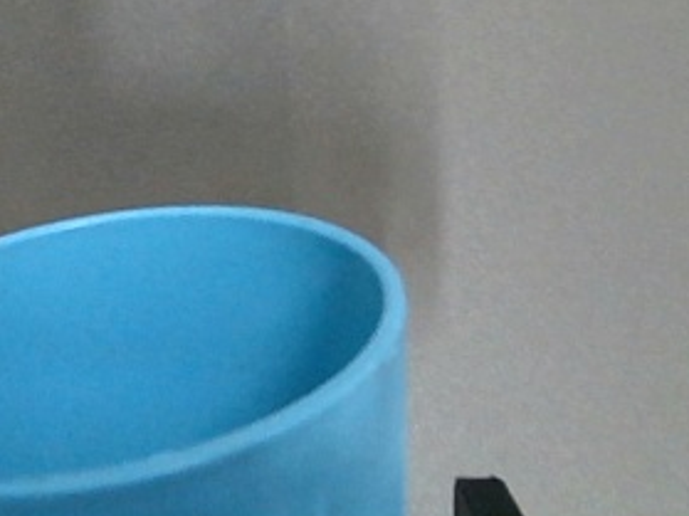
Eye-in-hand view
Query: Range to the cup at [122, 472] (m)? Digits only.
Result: 0.100
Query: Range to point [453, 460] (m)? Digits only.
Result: 0.190
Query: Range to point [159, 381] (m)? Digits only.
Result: 0.160
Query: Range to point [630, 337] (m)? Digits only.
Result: 0.190
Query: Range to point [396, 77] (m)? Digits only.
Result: 0.166
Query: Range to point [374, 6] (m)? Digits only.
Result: 0.161
